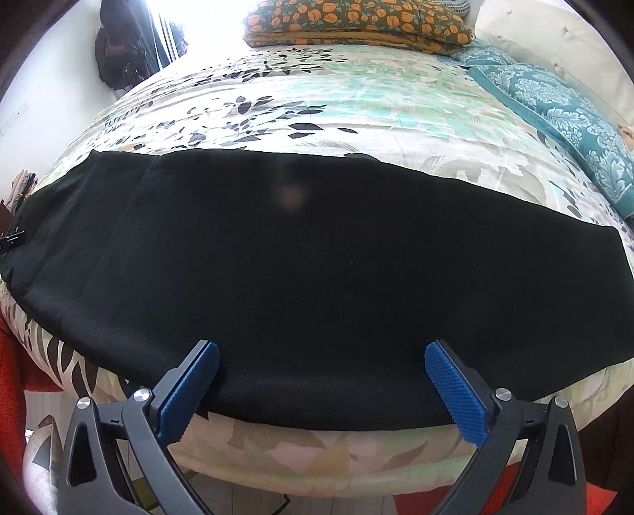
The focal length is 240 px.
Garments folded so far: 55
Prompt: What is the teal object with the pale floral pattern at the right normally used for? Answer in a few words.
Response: resting your head on

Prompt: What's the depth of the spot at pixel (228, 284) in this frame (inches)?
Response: 5.0

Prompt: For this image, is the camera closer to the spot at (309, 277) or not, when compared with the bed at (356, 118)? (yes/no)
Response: Yes

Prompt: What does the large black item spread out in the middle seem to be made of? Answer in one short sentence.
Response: It seems to be made of fabric.

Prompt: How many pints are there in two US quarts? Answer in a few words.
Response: four pints

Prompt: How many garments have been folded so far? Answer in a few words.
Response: 55 garments

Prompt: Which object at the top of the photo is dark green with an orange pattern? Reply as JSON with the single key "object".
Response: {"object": "pillow"}

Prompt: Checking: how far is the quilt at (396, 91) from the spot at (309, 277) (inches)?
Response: 15.0

